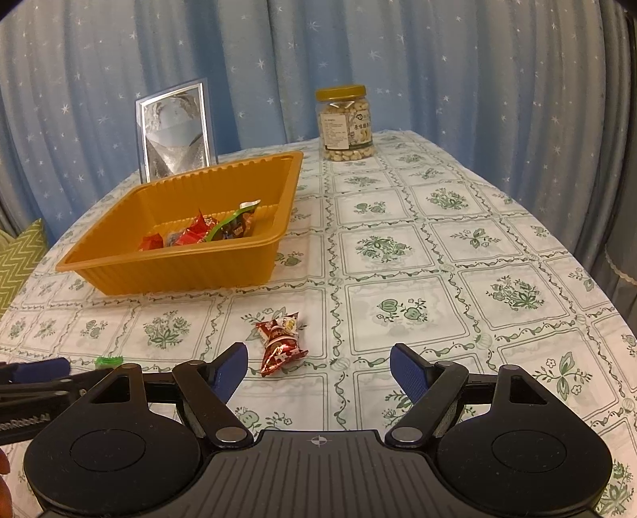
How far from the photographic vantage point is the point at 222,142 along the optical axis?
2.544ft

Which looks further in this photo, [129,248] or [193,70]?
[193,70]

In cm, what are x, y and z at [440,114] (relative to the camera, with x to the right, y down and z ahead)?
(36.2, -43.7, 77.5)

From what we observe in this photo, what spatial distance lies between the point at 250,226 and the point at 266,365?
0.689ft

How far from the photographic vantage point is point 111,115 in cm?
69.0

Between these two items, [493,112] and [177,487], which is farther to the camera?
[493,112]

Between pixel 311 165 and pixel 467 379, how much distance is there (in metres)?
0.499

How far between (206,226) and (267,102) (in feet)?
1.825

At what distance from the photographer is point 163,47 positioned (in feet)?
1.961

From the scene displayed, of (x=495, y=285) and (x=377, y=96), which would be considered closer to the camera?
(x=495, y=285)

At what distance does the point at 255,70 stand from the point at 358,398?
754 mm

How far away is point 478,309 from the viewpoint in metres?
0.208

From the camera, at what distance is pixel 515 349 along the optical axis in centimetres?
17.0

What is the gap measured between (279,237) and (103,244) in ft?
0.876

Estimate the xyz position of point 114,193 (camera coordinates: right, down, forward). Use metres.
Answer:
(-0.527, -0.177, 0.634)

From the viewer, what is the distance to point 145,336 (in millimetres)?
231

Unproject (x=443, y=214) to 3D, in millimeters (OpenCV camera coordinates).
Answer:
(148, -54, 333)

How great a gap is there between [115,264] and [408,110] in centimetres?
75.1

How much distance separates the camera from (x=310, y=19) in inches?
23.88

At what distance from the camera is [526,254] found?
0.251m

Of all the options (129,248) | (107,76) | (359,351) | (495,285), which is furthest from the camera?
(107,76)

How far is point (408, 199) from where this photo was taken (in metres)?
0.365

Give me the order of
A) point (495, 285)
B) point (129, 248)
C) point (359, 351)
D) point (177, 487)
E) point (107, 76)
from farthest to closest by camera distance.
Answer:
point (107, 76) > point (129, 248) > point (495, 285) > point (359, 351) > point (177, 487)
